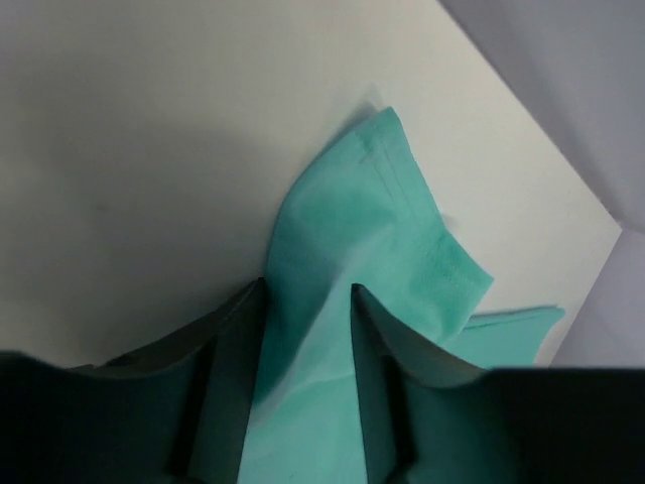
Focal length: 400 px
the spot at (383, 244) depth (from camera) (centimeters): 18.2
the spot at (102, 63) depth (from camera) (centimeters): 9.1
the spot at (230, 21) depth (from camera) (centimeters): 10.6
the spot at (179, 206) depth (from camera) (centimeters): 11.8
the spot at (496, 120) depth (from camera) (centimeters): 22.1
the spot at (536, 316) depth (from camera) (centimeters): 44.2
